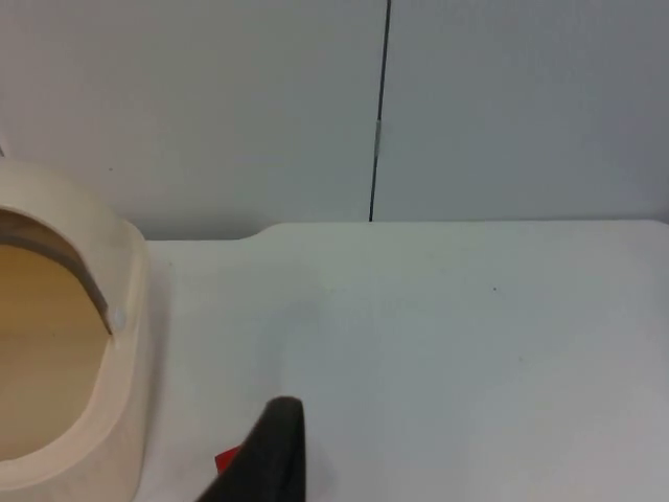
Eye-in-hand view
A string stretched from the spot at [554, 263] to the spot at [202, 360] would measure 40.4 centimeters.
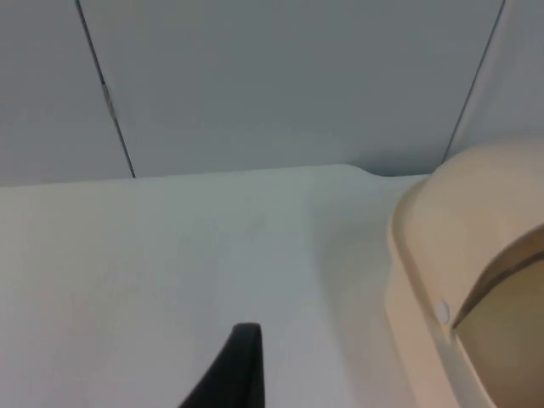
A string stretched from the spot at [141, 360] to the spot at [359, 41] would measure 37.6 centimeters.
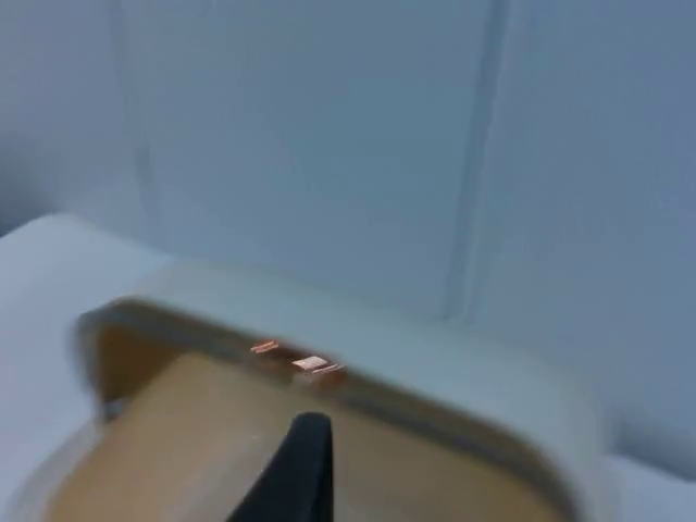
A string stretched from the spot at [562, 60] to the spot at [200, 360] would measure 34.7 centimeters.
